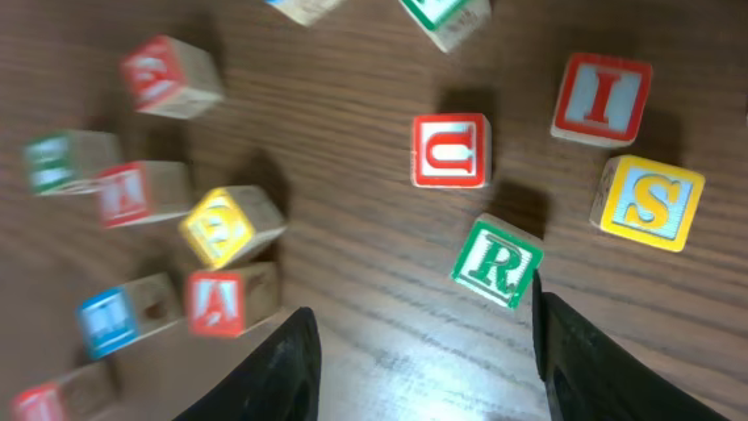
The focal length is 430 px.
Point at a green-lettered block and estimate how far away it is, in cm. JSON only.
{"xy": [70, 155], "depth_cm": 23.1}
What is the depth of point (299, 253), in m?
0.228
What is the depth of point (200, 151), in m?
0.244
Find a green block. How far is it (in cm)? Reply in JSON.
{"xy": [502, 254], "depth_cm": 17.2}
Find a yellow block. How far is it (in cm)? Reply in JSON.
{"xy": [216, 229], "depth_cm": 20.5}
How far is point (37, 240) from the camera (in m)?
0.276
